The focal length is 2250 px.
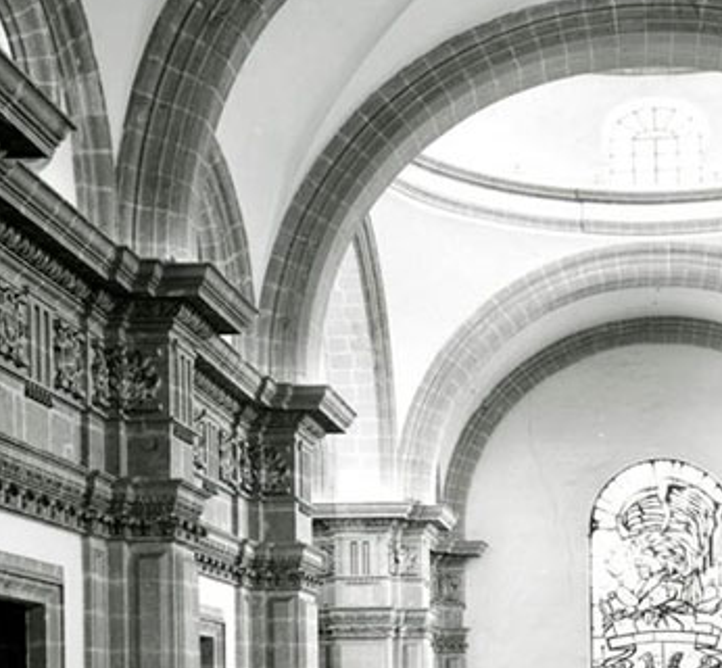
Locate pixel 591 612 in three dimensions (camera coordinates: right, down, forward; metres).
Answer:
(3.86, 4.66, 37.60)

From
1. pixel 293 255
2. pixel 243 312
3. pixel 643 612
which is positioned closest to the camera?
pixel 243 312

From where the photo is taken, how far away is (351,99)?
2203cm

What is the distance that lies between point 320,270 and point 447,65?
2.40 m

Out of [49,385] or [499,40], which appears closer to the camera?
[49,385]

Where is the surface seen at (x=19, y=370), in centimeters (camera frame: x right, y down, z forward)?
(-221, 24, 1453)

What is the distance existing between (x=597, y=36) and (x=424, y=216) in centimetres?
871

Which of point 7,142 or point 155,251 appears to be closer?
point 7,142

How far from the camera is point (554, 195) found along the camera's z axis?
104ft

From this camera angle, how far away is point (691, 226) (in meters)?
32.3

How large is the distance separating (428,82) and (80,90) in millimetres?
6872

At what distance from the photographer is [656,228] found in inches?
1272

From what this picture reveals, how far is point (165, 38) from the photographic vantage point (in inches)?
669

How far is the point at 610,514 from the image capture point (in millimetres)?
37730

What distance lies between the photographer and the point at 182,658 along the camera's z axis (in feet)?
55.9

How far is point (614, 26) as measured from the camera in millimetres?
22660

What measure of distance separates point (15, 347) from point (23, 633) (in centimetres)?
205

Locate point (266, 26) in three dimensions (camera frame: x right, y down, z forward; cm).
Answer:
(-75, -241, 1771)

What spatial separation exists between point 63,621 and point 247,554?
20.1 feet

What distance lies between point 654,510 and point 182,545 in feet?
70.6

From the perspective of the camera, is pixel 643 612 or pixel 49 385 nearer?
pixel 49 385

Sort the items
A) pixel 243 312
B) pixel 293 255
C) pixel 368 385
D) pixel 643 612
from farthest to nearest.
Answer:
pixel 643 612
pixel 368 385
pixel 293 255
pixel 243 312

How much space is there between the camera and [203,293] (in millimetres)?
16986
